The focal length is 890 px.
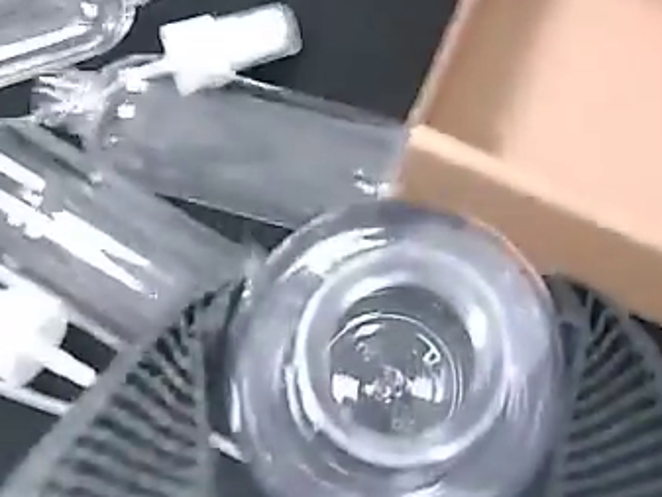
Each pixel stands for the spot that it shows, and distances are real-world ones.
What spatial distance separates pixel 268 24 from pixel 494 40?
81 millimetres

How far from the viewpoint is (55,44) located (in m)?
0.293

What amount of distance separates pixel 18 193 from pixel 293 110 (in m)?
0.081

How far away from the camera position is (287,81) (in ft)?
0.989

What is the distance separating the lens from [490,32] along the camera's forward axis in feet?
1.020

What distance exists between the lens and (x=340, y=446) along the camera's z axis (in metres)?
0.112

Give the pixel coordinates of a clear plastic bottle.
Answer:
(391, 382)

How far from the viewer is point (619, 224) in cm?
24.0

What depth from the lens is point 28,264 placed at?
268 millimetres

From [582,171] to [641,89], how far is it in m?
0.041

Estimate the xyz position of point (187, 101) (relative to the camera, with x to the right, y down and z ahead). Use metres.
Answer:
(-0.042, -0.043, 0.262)

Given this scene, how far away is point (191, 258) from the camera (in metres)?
0.264

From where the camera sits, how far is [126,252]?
26.4cm

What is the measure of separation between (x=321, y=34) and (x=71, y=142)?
90 millimetres

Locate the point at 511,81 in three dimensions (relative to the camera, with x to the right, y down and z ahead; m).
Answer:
(0.063, -0.059, 0.307)
